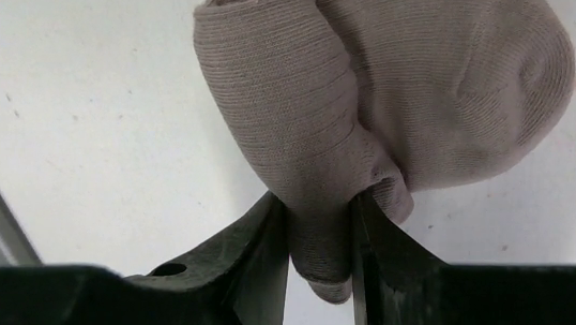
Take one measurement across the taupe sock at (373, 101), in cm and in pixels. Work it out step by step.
True size: about 9.4 cm
Edge pixels: (250, 162), (553, 14)
Size in the image = sqrt((553 - 250)^2 + (162 - 14)^2) = 337 px
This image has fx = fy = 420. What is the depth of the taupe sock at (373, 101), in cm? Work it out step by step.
Depth = focal length * true size / size in the image = 420 * 9.4 / 337 = 11.7 cm
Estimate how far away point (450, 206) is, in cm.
16.4
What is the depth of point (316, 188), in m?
0.123
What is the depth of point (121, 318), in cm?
3.8
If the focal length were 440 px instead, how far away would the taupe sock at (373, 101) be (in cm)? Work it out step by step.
Depth = focal length * true size / size in the image = 440 * 9.4 / 337 = 12.3 cm
